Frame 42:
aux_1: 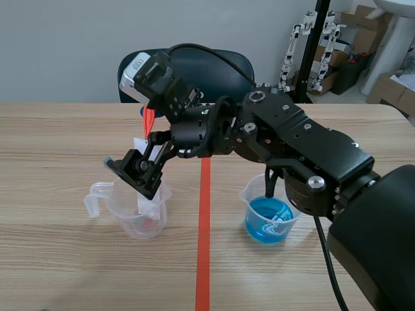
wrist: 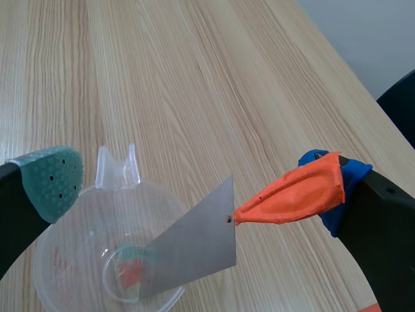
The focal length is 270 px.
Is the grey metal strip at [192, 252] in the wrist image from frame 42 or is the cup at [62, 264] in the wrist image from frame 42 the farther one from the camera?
The cup is the more distant one.
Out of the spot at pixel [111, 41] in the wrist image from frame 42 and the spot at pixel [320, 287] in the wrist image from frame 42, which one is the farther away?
The spot at pixel [111, 41] in the wrist image from frame 42, I'd say.
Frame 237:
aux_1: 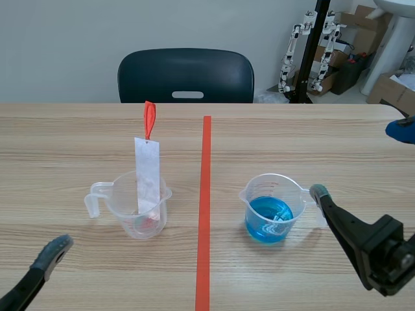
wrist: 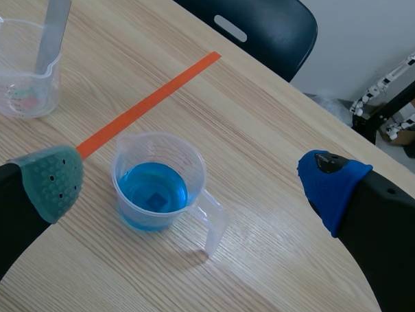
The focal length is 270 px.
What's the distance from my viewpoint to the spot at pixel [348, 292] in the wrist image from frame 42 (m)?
Estimated at 0.250 m.
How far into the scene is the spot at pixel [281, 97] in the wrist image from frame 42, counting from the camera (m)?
It's 0.383 m away.
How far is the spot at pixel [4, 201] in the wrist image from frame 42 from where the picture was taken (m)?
The spot at pixel [4, 201] in the wrist image from frame 42 sits about 0.079 m away.
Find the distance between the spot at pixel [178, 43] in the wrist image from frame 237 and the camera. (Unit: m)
It's about 0.512 m away.
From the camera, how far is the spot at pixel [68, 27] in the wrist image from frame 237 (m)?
Around 0.447 m.
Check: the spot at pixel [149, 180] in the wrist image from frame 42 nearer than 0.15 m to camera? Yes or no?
no
